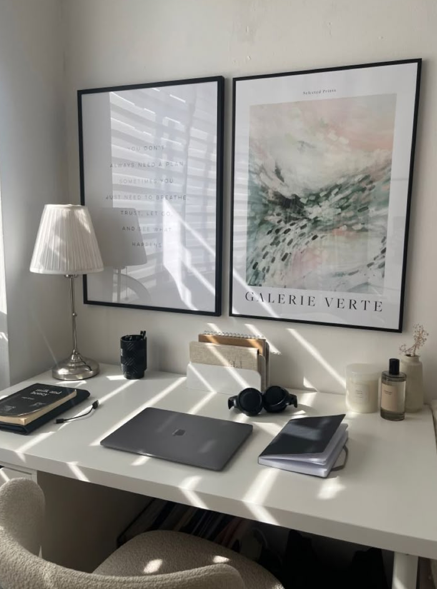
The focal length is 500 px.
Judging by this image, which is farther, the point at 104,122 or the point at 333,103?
the point at 104,122

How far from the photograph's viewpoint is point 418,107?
4.74 ft

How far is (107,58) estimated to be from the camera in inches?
71.6

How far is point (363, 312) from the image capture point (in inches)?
62.4

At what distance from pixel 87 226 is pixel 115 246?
209 millimetres

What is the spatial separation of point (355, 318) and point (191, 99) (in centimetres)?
92

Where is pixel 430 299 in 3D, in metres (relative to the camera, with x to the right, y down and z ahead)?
(0.65, 0.02, 1.52)

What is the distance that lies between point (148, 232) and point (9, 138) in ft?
1.84

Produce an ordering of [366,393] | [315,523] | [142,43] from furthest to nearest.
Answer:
1. [142,43]
2. [366,393]
3. [315,523]

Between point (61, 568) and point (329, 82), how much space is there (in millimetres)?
1428

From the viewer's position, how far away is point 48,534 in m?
1.36

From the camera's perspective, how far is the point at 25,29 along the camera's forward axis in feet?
5.65

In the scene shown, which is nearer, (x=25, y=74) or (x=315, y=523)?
(x=315, y=523)

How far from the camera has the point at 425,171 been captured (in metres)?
1.47

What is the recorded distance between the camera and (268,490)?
110cm

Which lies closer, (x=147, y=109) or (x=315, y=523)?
(x=315, y=523)

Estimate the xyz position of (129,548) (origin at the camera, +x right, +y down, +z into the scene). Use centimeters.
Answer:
(-23, 65, 129)

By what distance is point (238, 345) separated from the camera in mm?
1637

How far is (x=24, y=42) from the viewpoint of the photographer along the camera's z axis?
5.64 ft

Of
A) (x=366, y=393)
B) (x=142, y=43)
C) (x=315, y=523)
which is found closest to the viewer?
(x=315, y=523)

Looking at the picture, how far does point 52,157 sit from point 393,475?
62.1 inches

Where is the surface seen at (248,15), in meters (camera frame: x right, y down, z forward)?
(0.10, -0.90, 1.60)

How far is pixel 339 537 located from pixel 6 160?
4.92 ft
